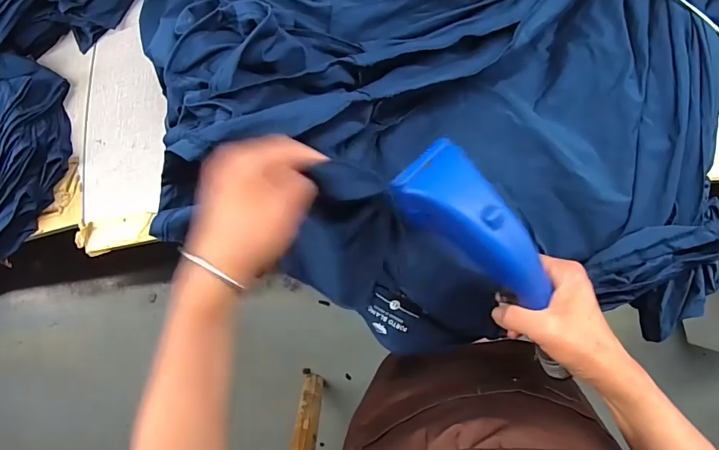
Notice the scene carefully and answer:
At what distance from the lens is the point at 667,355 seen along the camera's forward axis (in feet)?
3.89

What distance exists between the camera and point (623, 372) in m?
0.31

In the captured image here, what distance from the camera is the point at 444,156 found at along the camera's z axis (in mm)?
330

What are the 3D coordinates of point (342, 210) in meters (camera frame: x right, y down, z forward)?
(-0.014, -0.012, 0.386)

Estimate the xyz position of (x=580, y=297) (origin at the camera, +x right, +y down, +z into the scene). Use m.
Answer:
(0.168, 0.053, 0.323)

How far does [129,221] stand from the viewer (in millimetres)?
587

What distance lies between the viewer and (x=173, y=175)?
384mm

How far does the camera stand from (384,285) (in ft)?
1.40

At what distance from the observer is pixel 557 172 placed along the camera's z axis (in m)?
0.43

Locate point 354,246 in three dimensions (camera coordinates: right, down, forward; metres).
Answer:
(-0.004, 0.018, 0.402)

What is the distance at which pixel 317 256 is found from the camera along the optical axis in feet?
1.28

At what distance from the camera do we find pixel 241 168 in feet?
1.05
